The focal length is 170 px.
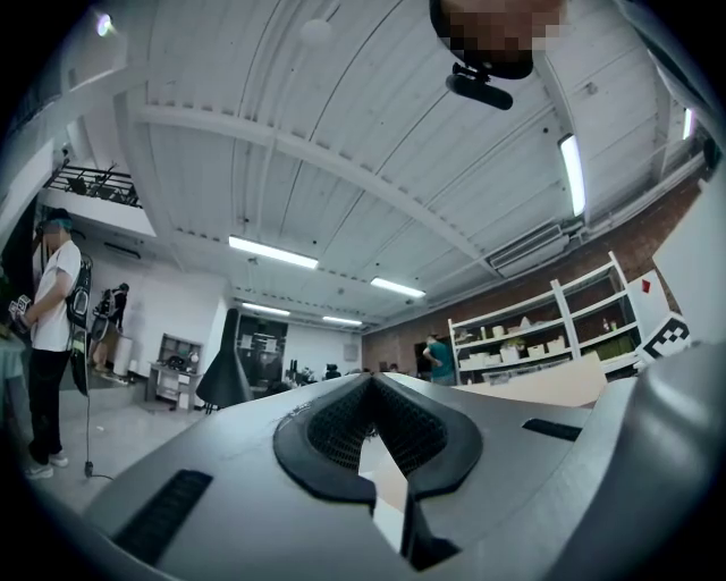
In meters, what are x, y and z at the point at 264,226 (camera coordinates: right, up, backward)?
(-1.468, 0.886, -2.140)

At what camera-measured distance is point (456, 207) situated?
1932 mm

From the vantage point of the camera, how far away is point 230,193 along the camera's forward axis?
1.59 m

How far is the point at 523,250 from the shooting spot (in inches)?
89.21

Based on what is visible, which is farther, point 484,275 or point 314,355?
point 314,355

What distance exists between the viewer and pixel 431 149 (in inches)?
52.08

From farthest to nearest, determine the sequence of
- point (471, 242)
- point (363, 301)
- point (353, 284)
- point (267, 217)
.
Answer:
1. point (363, 301)
2. point (353, 284)
3. point (471, 242)
4. point (267, 217)

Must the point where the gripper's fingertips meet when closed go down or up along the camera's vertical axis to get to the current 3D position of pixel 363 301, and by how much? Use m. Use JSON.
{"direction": "down", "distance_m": 0.287}

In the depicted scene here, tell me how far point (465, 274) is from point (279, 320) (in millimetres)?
5442

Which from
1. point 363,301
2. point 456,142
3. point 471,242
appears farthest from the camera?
point 363,301

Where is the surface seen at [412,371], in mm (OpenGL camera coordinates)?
(1175, -2231, -4282)

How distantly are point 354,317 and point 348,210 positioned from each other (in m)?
3.93

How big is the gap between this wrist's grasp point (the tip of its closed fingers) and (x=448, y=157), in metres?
2.02

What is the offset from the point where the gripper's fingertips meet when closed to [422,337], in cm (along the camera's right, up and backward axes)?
(149.7, -131.1, -446.9)

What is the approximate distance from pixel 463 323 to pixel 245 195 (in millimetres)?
4021

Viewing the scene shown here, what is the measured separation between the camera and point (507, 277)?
300.3 cm

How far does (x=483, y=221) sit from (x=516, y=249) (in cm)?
87.8

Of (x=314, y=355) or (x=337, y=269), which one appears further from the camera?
(x=314, y=355)

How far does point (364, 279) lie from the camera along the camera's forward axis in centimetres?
358.1

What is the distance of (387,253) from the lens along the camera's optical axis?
9.201ft

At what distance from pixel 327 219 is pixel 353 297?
100.86 inches

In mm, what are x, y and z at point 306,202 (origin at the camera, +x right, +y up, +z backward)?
(-741, 1037, -1871)

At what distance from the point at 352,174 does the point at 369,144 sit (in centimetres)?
33.0

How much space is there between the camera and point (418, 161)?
57.23 inches

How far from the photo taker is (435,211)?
6.627 ft

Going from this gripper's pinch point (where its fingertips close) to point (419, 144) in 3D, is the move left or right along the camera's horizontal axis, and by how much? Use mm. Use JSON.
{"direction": "right", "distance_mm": 464}

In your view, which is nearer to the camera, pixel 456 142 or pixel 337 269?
pixel 456 142
